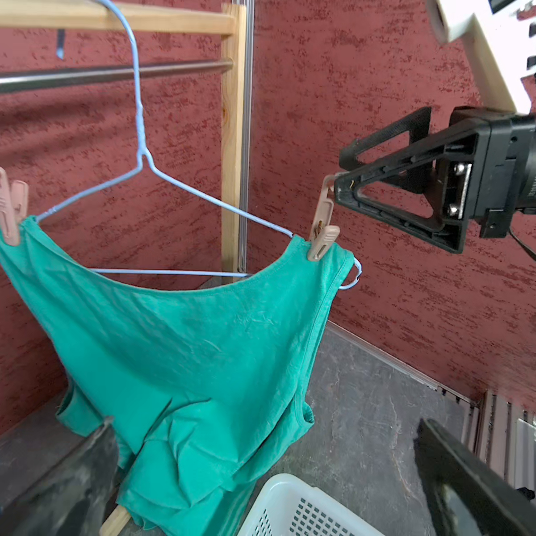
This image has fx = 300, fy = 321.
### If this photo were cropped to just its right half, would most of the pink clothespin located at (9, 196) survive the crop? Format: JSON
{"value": "no"}

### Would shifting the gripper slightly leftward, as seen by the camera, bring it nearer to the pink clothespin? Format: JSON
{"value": "yes"}

